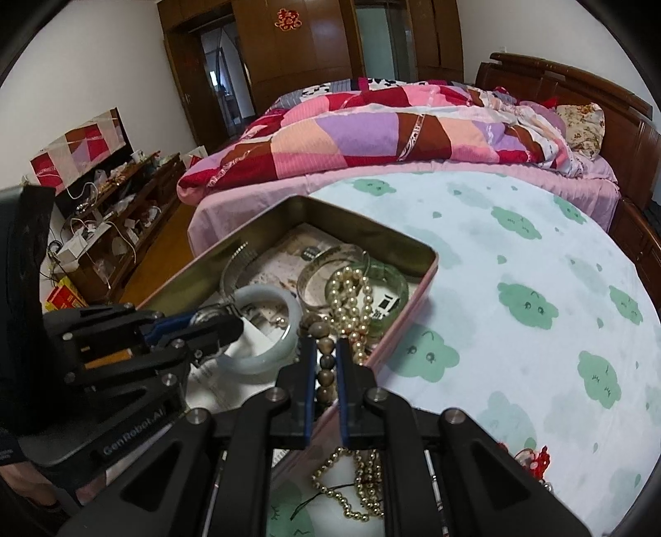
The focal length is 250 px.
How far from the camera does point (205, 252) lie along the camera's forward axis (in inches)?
7.24

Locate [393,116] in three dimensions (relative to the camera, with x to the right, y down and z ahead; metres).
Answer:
(0.226, -0.528, 0.661)

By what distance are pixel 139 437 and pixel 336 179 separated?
71.4 cm

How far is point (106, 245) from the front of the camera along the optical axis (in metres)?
1.107

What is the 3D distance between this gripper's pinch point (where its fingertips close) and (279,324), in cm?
6.9

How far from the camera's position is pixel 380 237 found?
19.7 centimetres

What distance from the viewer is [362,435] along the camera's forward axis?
66 millimetres

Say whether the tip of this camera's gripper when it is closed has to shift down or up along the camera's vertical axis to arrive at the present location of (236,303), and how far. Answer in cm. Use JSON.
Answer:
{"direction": "up", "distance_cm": 2.0}

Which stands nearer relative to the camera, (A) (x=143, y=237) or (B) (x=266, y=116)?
(B) (x=266, y=116)

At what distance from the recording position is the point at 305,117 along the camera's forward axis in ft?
2.653

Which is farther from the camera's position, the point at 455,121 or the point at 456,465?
the point at 455,121

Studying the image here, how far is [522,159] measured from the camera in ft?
2.053

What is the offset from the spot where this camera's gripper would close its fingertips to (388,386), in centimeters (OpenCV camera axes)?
(4.2, 3.2, 2.2)

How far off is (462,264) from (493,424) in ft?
0.468

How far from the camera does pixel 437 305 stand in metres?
0.187

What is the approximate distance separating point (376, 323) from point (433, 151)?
0.718 metres

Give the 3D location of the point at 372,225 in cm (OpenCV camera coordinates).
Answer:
(4.0, -4.5, 19.5)

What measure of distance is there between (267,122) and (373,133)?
2.230 ft

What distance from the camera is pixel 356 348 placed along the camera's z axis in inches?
5.77

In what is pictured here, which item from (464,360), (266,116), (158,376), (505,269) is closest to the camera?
(158,376)

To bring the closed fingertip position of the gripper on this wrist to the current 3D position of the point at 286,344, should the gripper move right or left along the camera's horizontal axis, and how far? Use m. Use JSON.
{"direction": "left", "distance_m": 0.024}

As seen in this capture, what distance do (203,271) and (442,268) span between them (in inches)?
8.12

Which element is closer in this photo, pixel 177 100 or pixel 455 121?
pixel 455 121

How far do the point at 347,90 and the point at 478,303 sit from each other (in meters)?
1.797

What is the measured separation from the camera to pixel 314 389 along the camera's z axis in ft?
0.277

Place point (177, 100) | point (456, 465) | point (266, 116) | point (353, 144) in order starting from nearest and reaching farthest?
1. point (456, 465)
2. point (353, 144)
3. point (266, 116)
4. point (177, 100)

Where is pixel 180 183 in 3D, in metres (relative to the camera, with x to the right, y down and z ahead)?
(-0.494, -0.344, 0.734)
